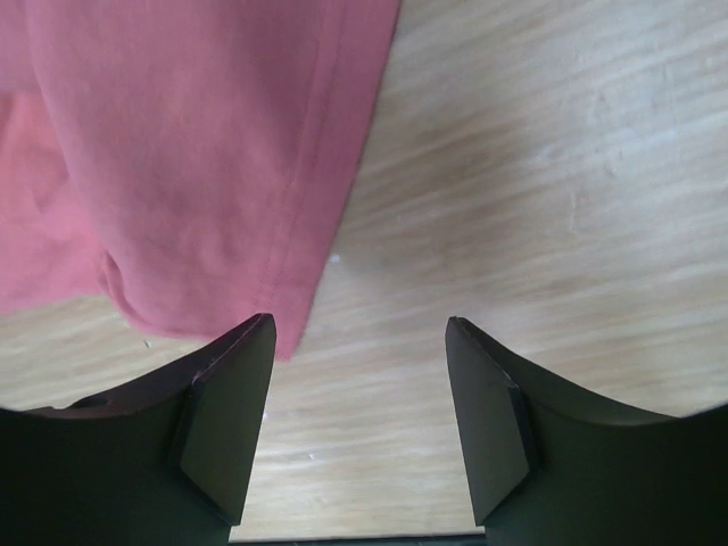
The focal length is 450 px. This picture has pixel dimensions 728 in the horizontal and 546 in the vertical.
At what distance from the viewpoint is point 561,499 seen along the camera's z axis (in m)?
0.065

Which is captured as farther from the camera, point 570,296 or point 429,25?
point 570,296

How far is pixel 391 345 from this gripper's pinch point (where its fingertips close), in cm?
3.8

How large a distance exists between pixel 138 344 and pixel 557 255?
0.638 ft

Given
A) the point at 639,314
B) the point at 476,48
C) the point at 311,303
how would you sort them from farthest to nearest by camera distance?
the point at 311,303 > the point at 639,314 > the point at 476,48

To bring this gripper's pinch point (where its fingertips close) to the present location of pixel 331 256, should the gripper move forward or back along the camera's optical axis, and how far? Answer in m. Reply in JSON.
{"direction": "forward", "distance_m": 0.021}

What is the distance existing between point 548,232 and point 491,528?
0.300ft

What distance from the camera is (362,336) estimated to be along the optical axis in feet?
0.603

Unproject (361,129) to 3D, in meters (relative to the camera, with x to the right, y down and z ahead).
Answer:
(-0.001, -0.047, 0.145)

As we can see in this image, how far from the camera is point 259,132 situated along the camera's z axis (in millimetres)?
145

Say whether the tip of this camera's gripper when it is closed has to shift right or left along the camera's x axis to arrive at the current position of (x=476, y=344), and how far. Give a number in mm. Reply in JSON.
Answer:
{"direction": "right", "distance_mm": 31}

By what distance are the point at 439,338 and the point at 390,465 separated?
8.0 centimetres

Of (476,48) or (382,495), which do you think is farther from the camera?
(382,495)

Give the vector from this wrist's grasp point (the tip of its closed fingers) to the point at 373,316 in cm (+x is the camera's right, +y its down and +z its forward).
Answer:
(0.6, 0.0, 2.9)

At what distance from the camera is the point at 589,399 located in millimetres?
79

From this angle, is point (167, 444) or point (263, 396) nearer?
point (167, 444)

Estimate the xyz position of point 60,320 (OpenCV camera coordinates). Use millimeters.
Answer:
(-155, 24, 225)

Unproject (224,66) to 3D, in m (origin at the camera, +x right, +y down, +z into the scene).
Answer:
(-0.042, -0.062, 0.132)

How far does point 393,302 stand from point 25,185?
0.163m

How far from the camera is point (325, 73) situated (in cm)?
13.9

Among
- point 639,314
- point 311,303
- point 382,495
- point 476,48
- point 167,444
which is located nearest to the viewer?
point 167,444

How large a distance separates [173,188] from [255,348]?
0.219 feet

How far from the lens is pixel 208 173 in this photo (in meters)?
0.152

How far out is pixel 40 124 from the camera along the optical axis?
0.563 ft

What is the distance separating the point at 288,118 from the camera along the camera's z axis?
0.144 metres

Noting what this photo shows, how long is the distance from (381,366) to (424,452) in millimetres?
51

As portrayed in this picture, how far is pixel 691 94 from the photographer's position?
0.395 feet
